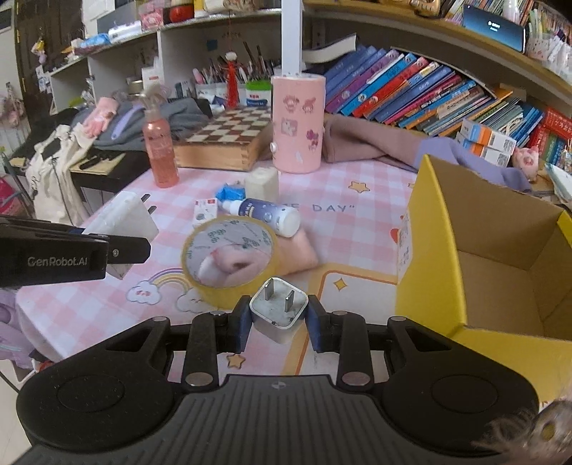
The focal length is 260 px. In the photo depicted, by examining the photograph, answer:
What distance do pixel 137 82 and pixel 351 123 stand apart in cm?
85.0

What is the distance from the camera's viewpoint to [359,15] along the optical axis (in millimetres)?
437

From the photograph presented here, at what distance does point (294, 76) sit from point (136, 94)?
80.0 centimetres

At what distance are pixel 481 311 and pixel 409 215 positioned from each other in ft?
0.490

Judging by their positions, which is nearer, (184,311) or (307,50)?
(184,311)

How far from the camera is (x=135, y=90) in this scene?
830mm

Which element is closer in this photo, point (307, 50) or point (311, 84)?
point (311, 84)

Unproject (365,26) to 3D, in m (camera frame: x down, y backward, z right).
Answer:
(-0.598, -0.548, 0.254)

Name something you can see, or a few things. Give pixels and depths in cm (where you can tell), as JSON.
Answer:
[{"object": "small carton", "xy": [205, 211], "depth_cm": 34.3}, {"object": "tape roll", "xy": [228, 258], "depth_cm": 27.7}, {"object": "small white plug adapter", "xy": [279, 311], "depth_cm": 12.9}, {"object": "blue-white spray bottle", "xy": [268, 214]}, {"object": "open yellow cardboard box", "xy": [429, 250], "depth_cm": 19.0}, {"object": "cream block", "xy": [262, 182], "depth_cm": 32.9}]

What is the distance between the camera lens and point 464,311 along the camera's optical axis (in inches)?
4.32

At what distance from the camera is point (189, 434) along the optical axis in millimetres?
39

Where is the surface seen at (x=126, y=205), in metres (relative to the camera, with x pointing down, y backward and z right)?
(-0.023, -0.167, -0.106)

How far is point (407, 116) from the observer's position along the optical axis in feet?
1.798

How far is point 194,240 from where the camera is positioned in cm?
25.3

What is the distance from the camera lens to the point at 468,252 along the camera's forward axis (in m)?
0.302

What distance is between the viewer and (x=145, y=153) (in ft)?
1.601

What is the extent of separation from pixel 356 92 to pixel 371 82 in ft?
0.153
